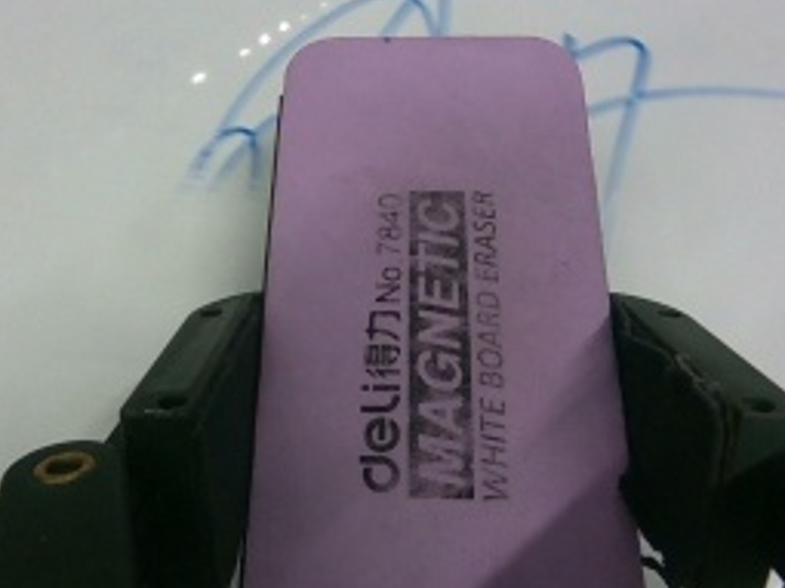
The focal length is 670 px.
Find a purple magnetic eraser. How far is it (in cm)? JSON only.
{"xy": [444, 567], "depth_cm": 7.7}
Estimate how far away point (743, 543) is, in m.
0.068
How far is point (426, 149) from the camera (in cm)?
9.7
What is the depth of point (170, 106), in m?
0.147
